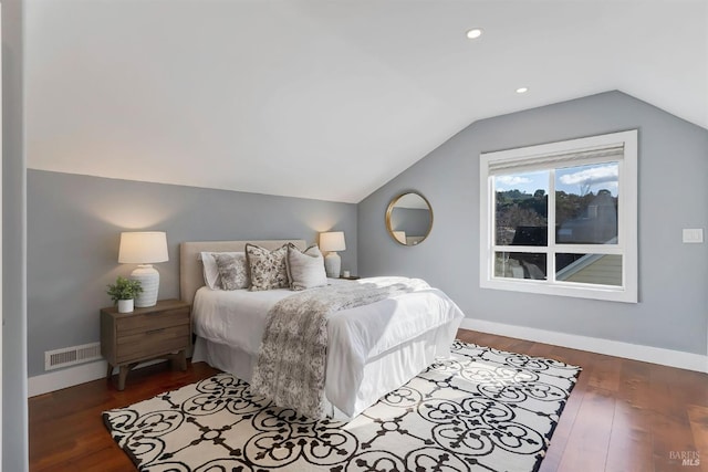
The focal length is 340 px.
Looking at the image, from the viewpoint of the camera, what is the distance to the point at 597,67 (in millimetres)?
2939

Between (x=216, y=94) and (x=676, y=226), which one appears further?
(x=676, y=226)

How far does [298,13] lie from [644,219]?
3575 millimetres

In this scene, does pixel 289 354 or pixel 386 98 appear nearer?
pixel 289 354

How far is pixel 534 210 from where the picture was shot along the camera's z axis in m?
4.02

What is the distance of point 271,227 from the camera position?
4.30 metres

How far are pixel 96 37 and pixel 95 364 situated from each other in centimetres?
246

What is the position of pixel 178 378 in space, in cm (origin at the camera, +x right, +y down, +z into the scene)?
(-147, 120, 285)

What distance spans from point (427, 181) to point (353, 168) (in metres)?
1.06

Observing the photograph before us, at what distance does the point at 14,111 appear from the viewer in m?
1.12

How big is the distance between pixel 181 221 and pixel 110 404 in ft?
5.48

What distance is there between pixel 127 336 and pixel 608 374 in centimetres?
400

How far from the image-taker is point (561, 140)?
12.2 ft

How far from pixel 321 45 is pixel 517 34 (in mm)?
1430

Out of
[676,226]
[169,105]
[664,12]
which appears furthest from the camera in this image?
[676,226]

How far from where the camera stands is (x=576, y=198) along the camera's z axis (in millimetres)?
3705

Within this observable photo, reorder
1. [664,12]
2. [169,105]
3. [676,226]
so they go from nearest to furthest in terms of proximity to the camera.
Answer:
[664,12], [169,105], [676,226]

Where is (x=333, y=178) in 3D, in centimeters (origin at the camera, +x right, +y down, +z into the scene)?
(-27, -77, 456)

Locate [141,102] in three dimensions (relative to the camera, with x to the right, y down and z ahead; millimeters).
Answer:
(-1545, -971, 2471)

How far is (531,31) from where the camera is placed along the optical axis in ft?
7.98

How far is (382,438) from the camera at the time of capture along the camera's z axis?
1.99m

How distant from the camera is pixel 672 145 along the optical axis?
3143 mm

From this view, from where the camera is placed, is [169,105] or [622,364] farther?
[622,364]
